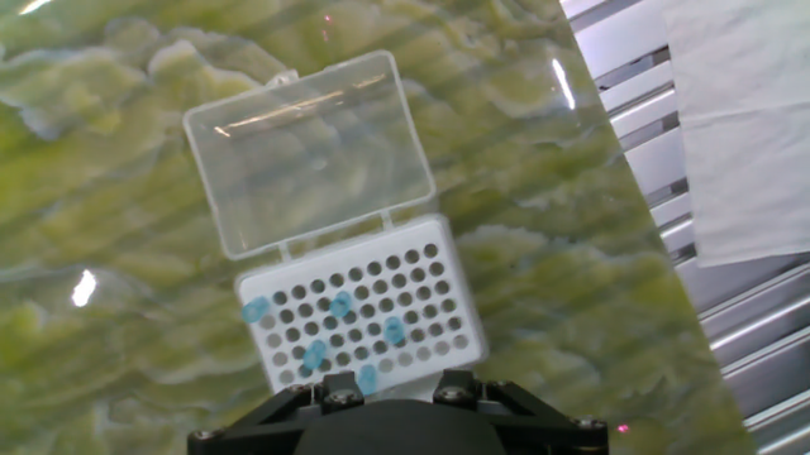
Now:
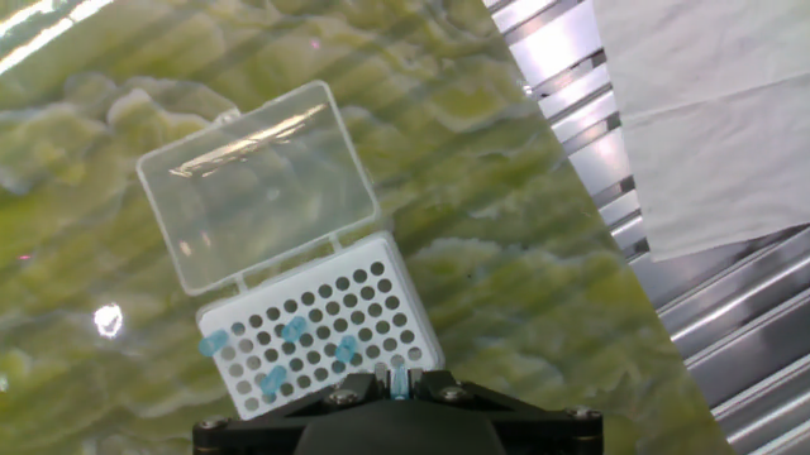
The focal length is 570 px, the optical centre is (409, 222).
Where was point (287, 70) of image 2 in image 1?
[344, 35]
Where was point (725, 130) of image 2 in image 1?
[783, 140]
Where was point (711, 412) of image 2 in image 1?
[744, 423]
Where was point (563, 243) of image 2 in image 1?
[611, 240]
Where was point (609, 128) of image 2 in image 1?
[665, 128]
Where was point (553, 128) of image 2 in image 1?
[612, 122]
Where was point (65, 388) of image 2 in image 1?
[77, 349]
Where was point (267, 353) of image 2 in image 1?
[307, 326]
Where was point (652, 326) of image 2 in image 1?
[693, 332]
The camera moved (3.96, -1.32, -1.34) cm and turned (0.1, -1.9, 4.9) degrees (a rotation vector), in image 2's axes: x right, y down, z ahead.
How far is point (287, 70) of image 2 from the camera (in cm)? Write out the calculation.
In image 1: (344, 35)
Lens distortion: small
Corrected for the turn = (344, 35) rotated by (-0.1, 1.9, -4.9) degrees = (347, 42)
Parallax in x = 347 - 287 = 60 px
Pixels from centre = 347 - 409 = -62 px
Depth = (focal length · move right - pixels from centre · move ahead) / parallax = (570 · 3.96 - (-62) · (-1.34)) / 60 = (2257.2 - 83.08) / 60 = 2174.12 / 60 = 36.2 cm
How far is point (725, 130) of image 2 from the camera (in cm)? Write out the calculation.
In image 1: (783, 140)
Lens distortion: small
Corrected for the turn = (783, 140) rotated by (-0.1, 1.9, -4.9) degrees = (802, 106)
Parallax in x = 802 - 725 = 77 px
Pixels from centre = 802 - 409 = 393 px
Depth = (focal length · move right - pixels from centre · move ahead) / parallax = (570 · 3.96 - 393 · (-1.34)) / 77 = (2257.2 - (-526.62)) / 77 = 2783.82 / 77 = 36.2 cm
